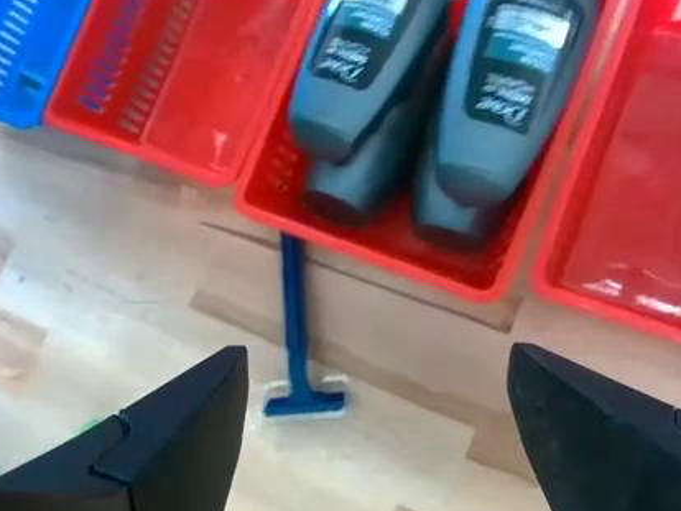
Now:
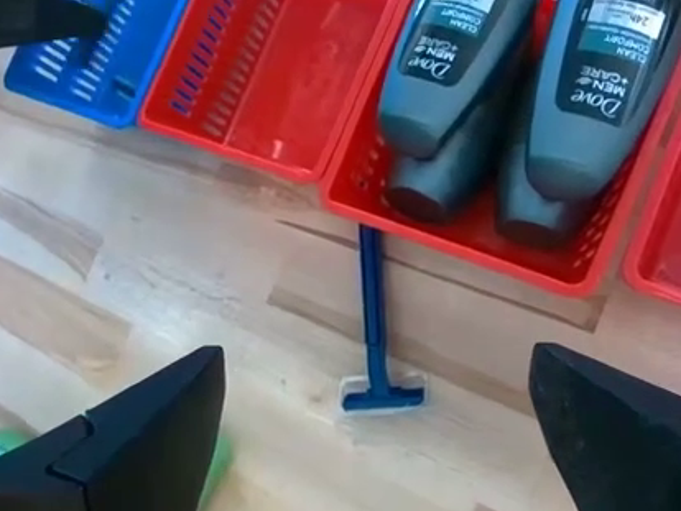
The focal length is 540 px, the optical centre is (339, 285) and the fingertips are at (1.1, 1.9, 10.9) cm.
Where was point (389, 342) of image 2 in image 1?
[311, 346]
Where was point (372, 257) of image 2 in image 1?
[294, 259]
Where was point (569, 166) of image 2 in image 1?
[477, 173]
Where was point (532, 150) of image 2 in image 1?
[441, 156]
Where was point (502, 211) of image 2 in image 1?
[417, 215]
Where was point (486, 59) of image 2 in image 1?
[398, 63]
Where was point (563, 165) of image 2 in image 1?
[471, 171]
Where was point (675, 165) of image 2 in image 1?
[578, 172]
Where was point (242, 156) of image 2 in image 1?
[156, 157]
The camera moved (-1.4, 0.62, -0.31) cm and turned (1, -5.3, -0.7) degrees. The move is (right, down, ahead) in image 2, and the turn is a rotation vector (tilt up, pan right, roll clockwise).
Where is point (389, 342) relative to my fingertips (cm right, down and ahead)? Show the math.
Same point in image 1: (311, 346)
Lens distortion: small
Without the rotation = (311, 346) rotated by (-1, 5.3, 0.7) degrees = (360, 355)
Parallax in x = 360 - 389 = -29 px
Pixels from centre = 360 - 339 = 21 px
Depth = (focal length * move right - pixels from centre * move ahead) / parallax = (540 * (-1.4) - 21 * (-0.31)) / (-29) = (-756 - (-6.51)) / (-29) = -749.49 / (-29) = 25.8 cm
Right of the camera = (x - centre x) * depth / focal length = (389 - 339) * 25.8 / 540 = 2.4 cm
Down from the camera = (y - centre y) * depth / focal length = (342 - 285) * 25.8 / 540 = 2.7 cm
From the fingertips = (right, down, depth) - fingertips = (2.4, 2.7, 25.8) - (1.1, 1.9, 10.9) = (1.3, 0.8, 14.9) cm
If I closed now, would that point be between the fingertips? no
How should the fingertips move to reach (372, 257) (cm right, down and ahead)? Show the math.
Same point in image 1: (294, 259)
Lens distortion: small
Without the rotation = (294, 259) rotated by (-1, 5.3, 0.7) degrees = (344, 268)
Parallax in x = 344 - 372 = -28 px
Pixels from centre = 344 - 339 = 5 px
Depth = (focal length * move right - pixels from centre * move ahead) / parallax = (540 * (-1.4) - 5 * (-0.31)) / (-28) = (-756 - (-1.55)) / (-28) = -754.45 / (-28) = 26.9 cm
Right of the camera = (x - centre x) * depth / focal length = (372 - 339) * 26.9 / 540 = 1.6 cm
Down from the camera = (y - centre y) * depth / focal length = (257 - 285) * 26.9 / 540 = -1.4 cm
From the fingertips = (right, down, depth) - fingertips = (1.6, -1.4, 26.9) - (1.1, 1.9, 10.9) = (0.5, -3.3, 16.0) cm
If I closed now, would that point be between the fingertips? no
